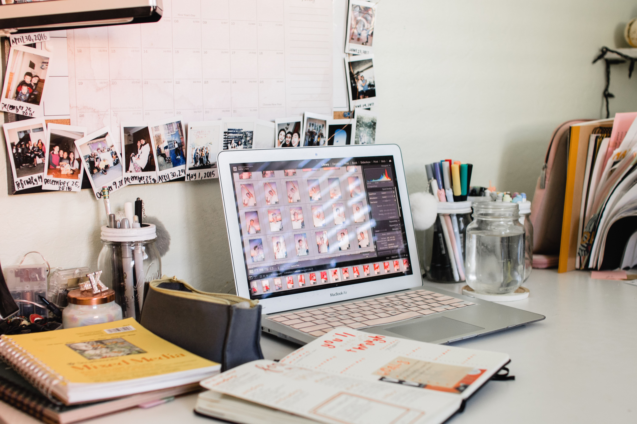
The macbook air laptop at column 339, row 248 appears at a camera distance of 100.3 cm.
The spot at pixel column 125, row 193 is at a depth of 99.2 cm.
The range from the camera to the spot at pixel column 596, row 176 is 116.4 cm.
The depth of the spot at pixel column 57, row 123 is 94.5 cm.
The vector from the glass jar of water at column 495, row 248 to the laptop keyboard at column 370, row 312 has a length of 20.2 cm.
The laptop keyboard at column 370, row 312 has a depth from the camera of 93.4 cm.
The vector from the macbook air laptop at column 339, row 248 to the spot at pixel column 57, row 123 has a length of 37.7 cm.
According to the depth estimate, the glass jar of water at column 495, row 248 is 102.2 cm from the camera.
